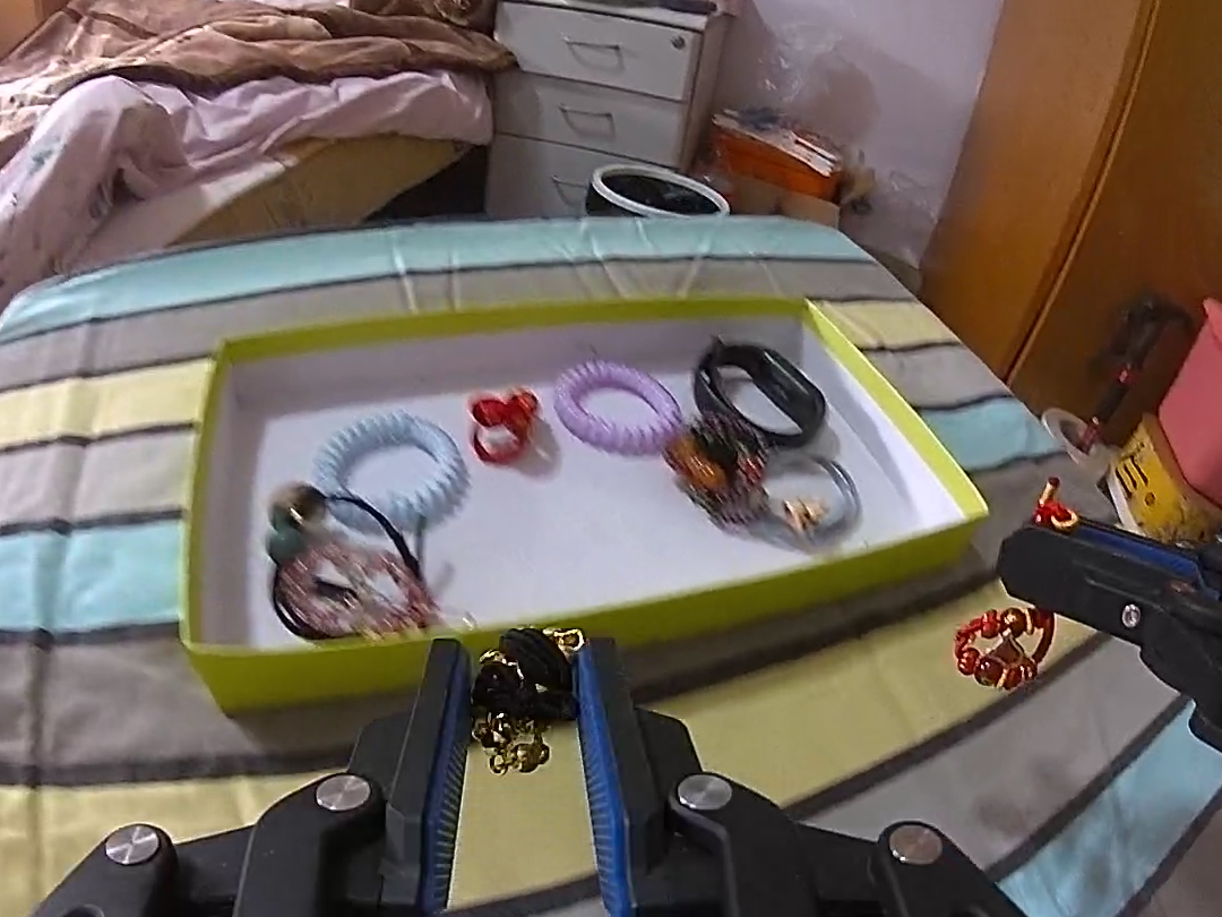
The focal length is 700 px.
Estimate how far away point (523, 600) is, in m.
0.224
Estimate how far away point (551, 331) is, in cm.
30.5
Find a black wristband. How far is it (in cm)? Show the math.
Location: (776, 378)
Edge pixels: (699, 361), (822, 425)
Size in the image = √((822 - 699)² + (425 - 361)²) = 139 px
Real size ≈ 6.2 cm
Distance = focal length × real size / size in the image = 700 × 6.2 / 139 = 31.2 cm
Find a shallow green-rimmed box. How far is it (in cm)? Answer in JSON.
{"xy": [525, 542], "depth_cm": 24.1}
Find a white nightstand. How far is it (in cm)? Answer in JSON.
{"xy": [607, 82], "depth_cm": 113.6}
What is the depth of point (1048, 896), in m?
0.149
